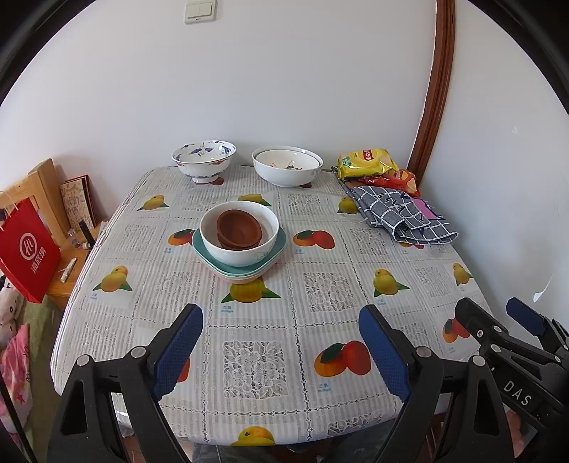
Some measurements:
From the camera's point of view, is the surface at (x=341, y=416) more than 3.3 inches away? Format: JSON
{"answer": true}
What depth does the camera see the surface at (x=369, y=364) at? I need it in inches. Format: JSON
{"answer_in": 10.1}
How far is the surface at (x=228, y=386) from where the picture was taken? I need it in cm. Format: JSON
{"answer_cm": 22.3}
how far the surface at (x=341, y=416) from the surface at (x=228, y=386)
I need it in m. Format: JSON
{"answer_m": 0.145}
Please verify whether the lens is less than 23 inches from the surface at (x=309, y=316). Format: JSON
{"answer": true}
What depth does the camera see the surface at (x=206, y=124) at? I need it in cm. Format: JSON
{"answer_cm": 56.4}
